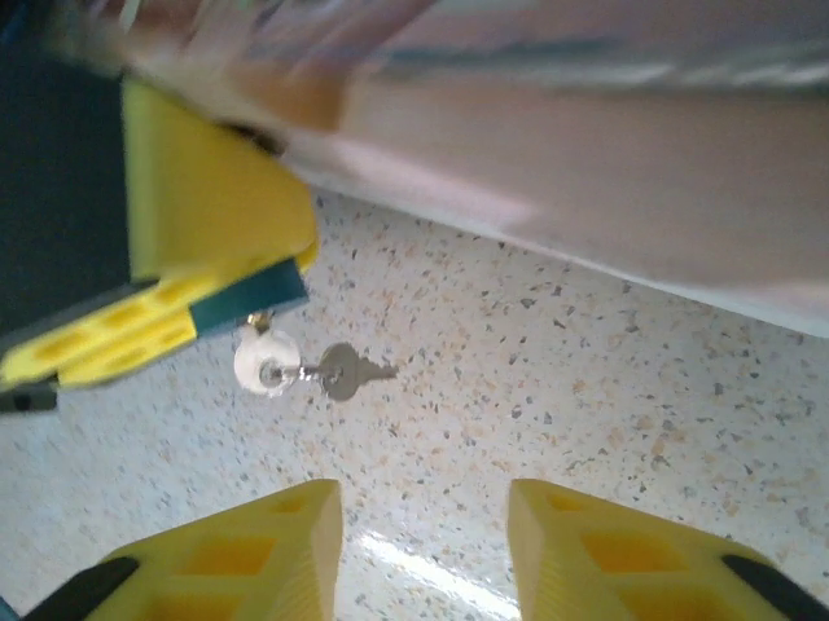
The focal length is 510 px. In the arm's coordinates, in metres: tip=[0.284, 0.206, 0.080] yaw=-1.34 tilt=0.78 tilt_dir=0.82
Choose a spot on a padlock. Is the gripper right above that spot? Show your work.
Padlock: at (261, 320)
Spot straight below the gripper: (534, 461)
Gap right in the image ≈ -0.036 m
Gap up in the image ≈ 0.036 m
Image right, in the arm's axes = (cos(yaw), sin(yaw)) = (cos(-1.34), sin(-1.34)) = (0.229, -0.973)
Image up, in the arm's axes = (-sin(yaw), cos(yaw)) = (0.973, 0.229)
Move = gap right · image right + gap up · image up = -0.036 · (0.229, -0.973) + 0.036 · (0.973, 0.229) = (0.027, 0.043) m
New position = tip + move = (0.284, 0.206) + (0.027, 0.043) = (0.311, 0.249) m
Distance to move = √(0.027² + 0.043²) = 0.051 m
Lined up (within 0.02 m)? 0.051 ≥ 0.02, so no
